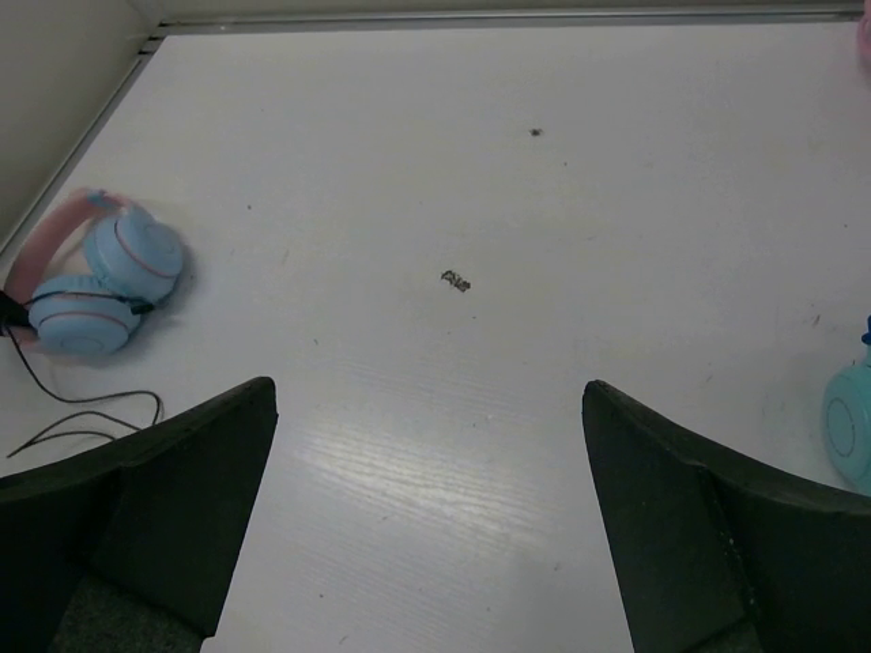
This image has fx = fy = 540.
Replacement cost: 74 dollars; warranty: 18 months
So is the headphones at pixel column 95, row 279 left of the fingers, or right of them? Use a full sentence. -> Relative to the end effector, the headphones at pixel column 95, row 279 falls on the left.
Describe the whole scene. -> Two dark gripper fingers reach in from the bottom corners over a mostly empty, scuffed white surface. On the left are headphones with a pink band and light blue ear cups, with a thin black cable beside them. A teal rounded object and a bit of something pink are cut off at the right edge.
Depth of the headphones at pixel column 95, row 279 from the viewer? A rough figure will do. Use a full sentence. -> From where the picture was taken, the headphones at pixel column 95, row 279 are about 47cm away.
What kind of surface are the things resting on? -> They are on a smooth white surface with a few dark marks and scuffs.
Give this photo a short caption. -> Pink and blue headphones near a gripper
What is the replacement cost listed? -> 74 dollars
